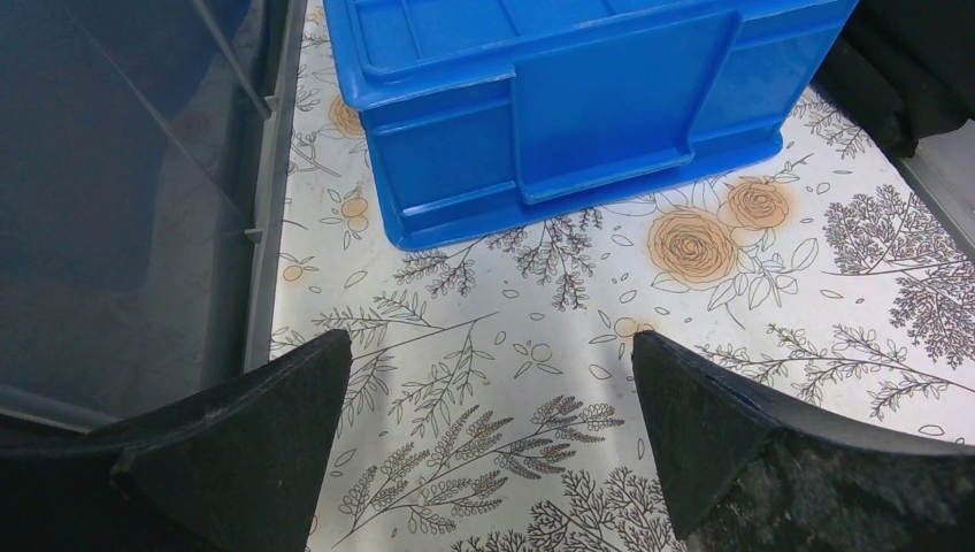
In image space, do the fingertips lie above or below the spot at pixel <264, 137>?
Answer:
below
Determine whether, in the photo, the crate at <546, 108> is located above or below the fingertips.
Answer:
above
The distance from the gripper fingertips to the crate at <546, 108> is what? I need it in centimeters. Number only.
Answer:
9.1
